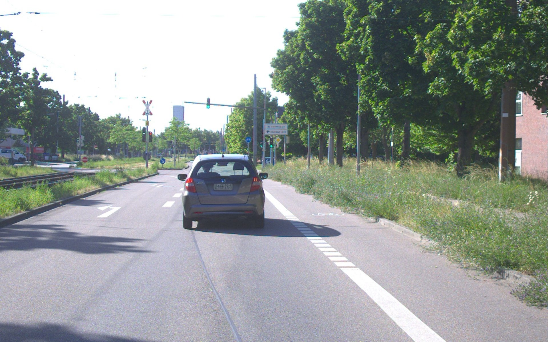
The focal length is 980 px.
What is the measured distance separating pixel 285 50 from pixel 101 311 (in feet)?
172

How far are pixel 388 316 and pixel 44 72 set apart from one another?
69.5 meters

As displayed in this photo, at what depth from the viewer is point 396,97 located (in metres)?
35.2

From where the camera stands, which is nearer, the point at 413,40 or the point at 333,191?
the point at 333,191

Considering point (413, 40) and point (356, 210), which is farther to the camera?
point (413, 40)

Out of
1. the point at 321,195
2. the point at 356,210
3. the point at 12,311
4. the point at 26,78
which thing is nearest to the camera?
the point at 12,311

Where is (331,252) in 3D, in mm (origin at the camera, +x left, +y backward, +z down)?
(-919, -15152, 1307)

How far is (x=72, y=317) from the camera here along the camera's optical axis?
908cm

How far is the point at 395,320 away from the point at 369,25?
28.1 metres

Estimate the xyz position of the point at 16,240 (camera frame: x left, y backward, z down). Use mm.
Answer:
(4414, -16870, 1259)

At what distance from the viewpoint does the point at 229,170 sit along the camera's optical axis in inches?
741

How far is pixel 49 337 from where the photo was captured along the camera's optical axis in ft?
26.9

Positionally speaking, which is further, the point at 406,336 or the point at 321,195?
the point at 321,195

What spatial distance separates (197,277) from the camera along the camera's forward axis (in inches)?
478

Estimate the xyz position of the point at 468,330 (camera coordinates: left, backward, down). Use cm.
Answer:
(-172, -857, 142)

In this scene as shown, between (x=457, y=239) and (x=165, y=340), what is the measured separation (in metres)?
5.93

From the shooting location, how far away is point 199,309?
9.68 metres

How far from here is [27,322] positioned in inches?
350

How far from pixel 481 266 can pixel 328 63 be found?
153 feet

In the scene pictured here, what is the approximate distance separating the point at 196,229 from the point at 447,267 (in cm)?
709

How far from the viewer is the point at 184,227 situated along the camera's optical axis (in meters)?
19.9

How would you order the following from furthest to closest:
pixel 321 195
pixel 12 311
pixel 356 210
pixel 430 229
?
pixel 321 195 → pixel 356 210 → pixel 430 229 → pixel 12 311

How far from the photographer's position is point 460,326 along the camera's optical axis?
8.71 m
